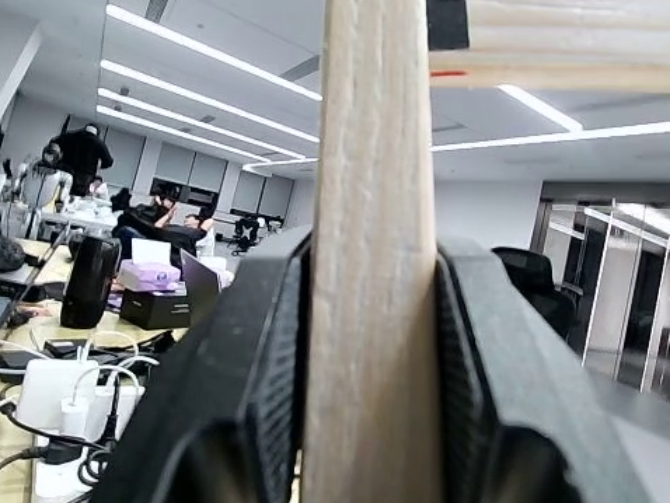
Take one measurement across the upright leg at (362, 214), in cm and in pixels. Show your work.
Actual size ≈ 2.2 cm
Edge pixels: (316, 214), (433, 214)
Size in pixels = 433 - 316 = 117 px
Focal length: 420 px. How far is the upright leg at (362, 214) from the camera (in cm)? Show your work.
Depth = focal length * actual size / size in pixels = 420 * 2.2 / 117 = 7.9 cm
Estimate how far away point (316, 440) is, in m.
0.070
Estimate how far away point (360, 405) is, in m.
0.072
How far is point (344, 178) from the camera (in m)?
0.082
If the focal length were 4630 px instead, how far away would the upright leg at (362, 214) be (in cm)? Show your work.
Depth = focal length * actual size / size in pixels = 4630 * 2.2 / 117 = 87.1 cm
